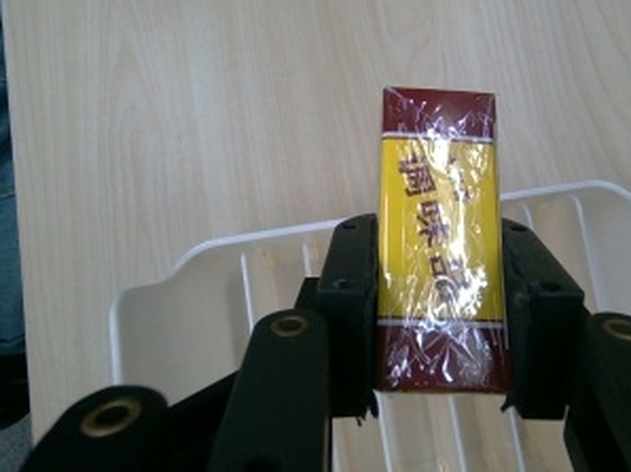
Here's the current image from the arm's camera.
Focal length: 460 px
1. width of the small packet, in inches? Return JSON.
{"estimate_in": 0.9}
2. Before I go further, how long is the small packet, in inches? Return JSON.
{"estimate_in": 2.3}
3. Distance of the small packet from the lens, in inches? Return JSON.
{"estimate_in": 3.4}
